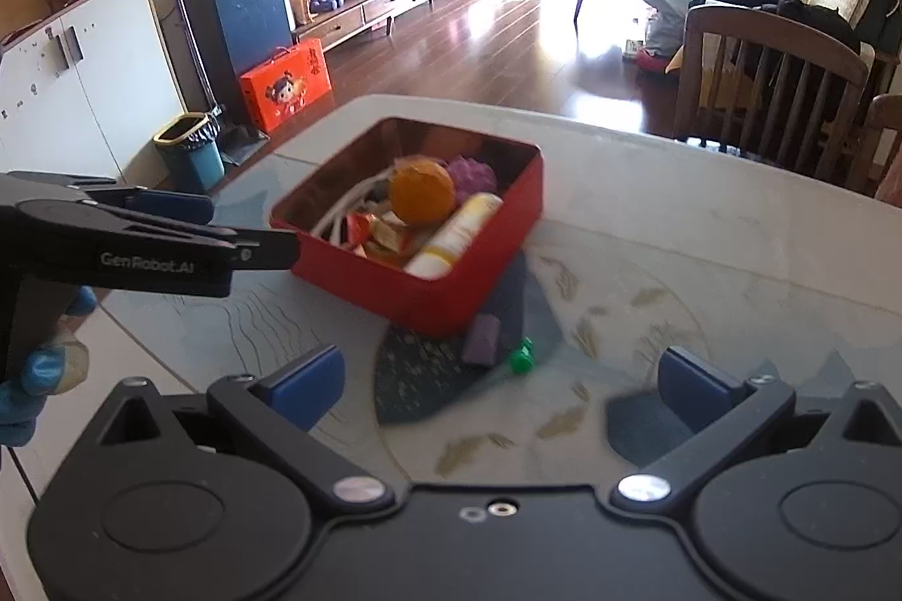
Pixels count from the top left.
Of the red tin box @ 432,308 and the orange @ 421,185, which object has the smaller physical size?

orange

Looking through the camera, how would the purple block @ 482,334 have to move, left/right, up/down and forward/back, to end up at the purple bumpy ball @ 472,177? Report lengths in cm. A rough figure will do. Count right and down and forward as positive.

-1, -12, 8

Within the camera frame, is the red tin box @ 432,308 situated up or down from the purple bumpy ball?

down

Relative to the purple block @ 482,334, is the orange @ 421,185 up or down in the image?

up

